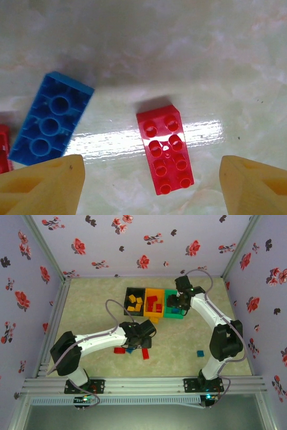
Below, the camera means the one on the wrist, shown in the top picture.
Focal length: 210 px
> The red lego near (165,149) is on the left or the right of the end effector?
Right.
> How far off are the gripper fingertips from the blue lego near (50,119)? No need to be exact. Say it as you would aloud.
Eight centimetres.
> Would the red lego near (165,149) remain out ahead of the end effector after it moves 3 centimetres forward? Reply YES or NO.
YES.
